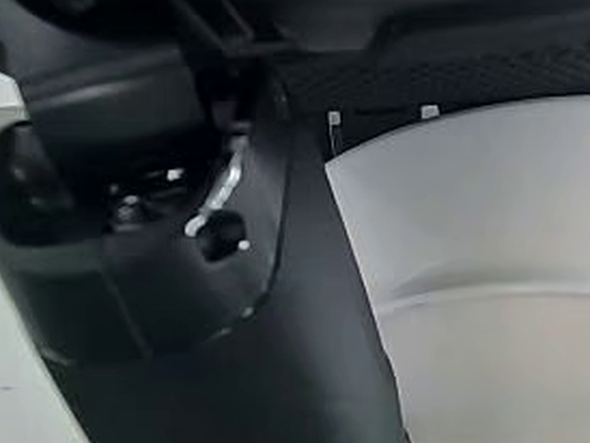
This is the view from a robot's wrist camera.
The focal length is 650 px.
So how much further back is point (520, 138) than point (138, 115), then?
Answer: About 2.1 inches
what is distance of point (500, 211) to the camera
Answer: About 4.4 inches
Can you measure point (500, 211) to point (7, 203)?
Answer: About 3.1 inches
